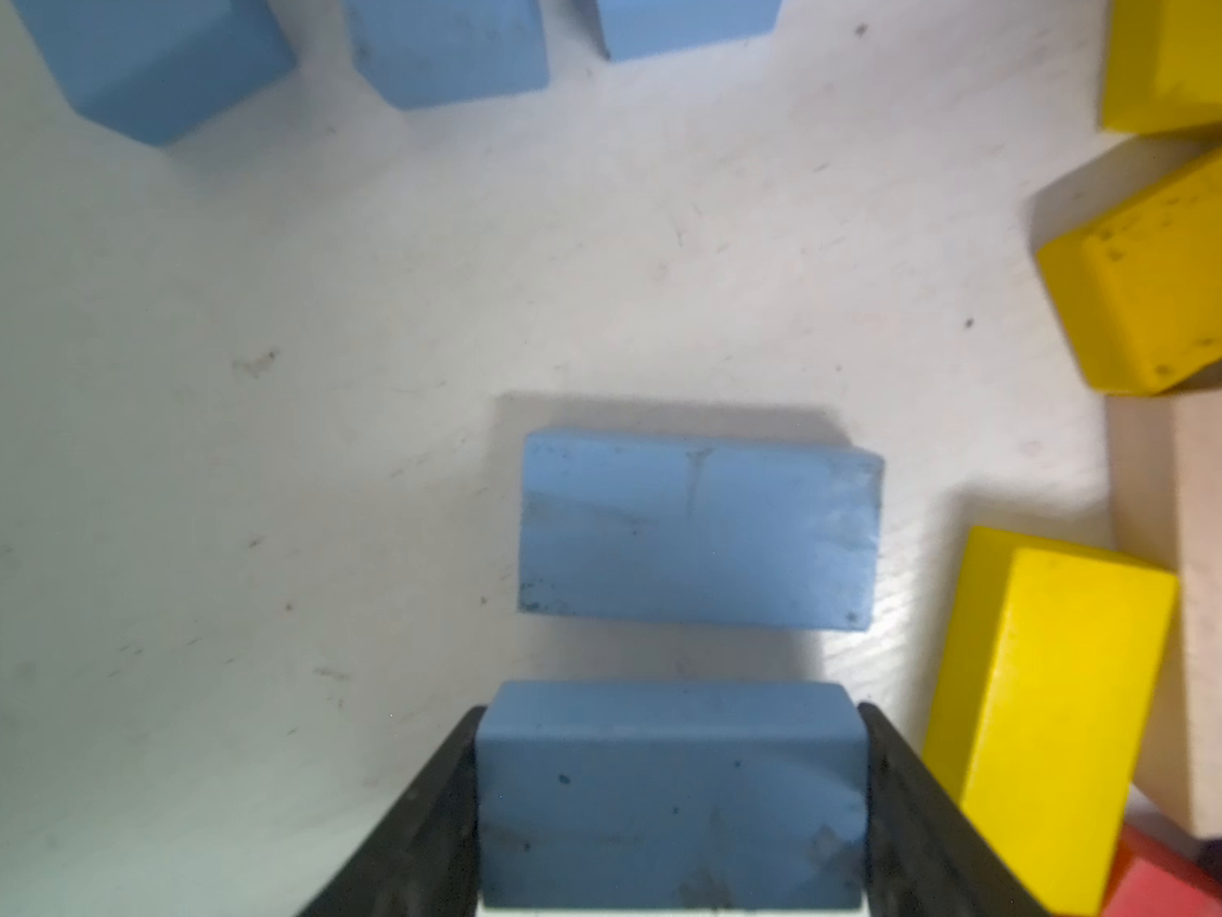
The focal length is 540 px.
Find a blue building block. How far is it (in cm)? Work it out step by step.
Position in the image: (440, 10)
Opposite edges: (351, 33), (539, 8)
Size in pixels = √((539 − 351)² + (33 − 8)²) = 190 px
True size ≈ 2.9 cm
Depth = focal length × true size ÷ size in pixels = 540 × 2.9 ÷ 190 = 8.2 cm
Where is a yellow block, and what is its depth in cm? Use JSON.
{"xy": [1057, 630], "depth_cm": 9.3}
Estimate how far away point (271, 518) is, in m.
0.103
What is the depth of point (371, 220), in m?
0.099
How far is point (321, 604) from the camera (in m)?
0.105
